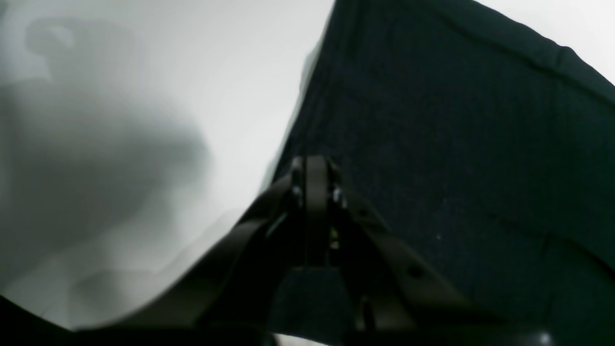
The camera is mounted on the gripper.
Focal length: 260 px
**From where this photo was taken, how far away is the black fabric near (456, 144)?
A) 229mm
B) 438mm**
A)

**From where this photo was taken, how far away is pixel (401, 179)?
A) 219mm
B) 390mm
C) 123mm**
A)

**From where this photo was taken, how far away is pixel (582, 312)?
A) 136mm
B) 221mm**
B)

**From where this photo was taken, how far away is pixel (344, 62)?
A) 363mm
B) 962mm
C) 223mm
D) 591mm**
C)

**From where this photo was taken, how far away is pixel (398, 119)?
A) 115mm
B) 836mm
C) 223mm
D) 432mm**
C)

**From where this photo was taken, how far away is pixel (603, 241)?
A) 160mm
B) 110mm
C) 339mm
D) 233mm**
D)

